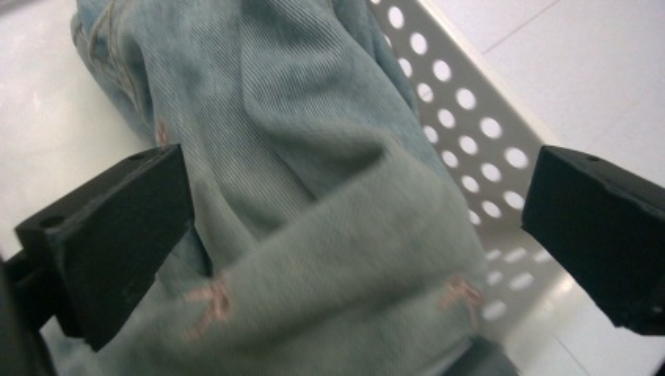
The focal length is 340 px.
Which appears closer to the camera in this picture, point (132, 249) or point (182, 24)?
point (132, 249)

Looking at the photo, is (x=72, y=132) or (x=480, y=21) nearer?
(x=72, y=132)

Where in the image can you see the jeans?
[314, 195]

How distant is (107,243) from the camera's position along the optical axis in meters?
0.061

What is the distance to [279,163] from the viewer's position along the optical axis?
118mm

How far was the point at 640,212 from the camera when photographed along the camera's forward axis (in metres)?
0.060

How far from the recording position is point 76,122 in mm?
178

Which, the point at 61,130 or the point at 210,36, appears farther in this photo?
the point at 61,130

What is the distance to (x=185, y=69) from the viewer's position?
12.2 cm

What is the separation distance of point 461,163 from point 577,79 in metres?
0.154

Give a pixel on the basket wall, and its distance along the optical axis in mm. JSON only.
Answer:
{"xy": [471, 118], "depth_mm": 137}

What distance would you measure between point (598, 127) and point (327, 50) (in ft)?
0.702

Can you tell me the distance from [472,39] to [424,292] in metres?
0.201

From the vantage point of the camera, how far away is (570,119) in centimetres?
22.6

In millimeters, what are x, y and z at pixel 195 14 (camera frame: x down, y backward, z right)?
(-64, -124, -51)

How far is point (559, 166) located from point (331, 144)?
6.1cm

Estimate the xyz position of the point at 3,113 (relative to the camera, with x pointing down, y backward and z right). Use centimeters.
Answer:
(-3.9, -17.5, -17.0)

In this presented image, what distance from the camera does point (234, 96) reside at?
0.116 meters

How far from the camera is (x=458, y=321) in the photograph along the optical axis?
98 millimetres
